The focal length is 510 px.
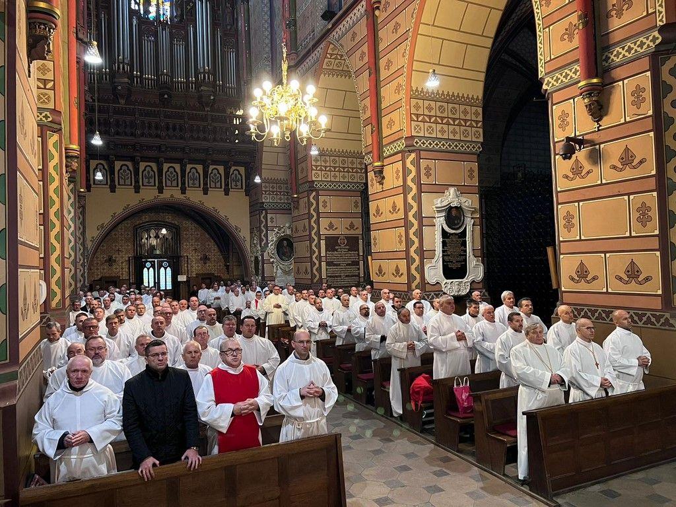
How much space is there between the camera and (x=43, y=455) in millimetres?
4598

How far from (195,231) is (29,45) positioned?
20.0 metres

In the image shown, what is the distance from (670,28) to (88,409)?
7.22 meters

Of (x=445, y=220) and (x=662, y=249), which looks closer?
(x=662, y=249)

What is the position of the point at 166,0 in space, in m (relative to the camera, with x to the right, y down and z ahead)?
(-7.77, -11.44, 22.89)

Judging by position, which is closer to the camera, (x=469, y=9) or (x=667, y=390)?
(x=667, y=390)

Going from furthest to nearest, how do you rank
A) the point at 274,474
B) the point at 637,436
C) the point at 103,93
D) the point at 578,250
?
the point at 103,93 > the point at 578,250 > the point at 637,436 > the point at 274,474

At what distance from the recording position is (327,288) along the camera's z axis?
50.5ft

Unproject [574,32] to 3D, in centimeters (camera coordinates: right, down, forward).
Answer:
(326, -305, 700)

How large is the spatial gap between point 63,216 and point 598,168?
28.2ft

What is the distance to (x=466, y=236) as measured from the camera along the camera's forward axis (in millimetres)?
11266

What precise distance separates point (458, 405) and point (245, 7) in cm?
2213

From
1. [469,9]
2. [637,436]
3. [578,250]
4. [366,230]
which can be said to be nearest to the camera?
[637,436]

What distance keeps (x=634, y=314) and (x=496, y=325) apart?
204 centimetres

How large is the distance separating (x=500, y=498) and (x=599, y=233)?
3737mm

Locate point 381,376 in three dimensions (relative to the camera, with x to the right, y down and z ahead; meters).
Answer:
(0.68, 1.92, 7.88)

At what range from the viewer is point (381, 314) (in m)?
9.35

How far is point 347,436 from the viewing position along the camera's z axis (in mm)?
6848

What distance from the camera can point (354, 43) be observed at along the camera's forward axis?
13.5 meters

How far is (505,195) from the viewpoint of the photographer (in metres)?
14.5

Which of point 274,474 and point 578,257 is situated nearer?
point 274,474

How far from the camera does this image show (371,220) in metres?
12.7

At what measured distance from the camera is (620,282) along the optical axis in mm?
6426
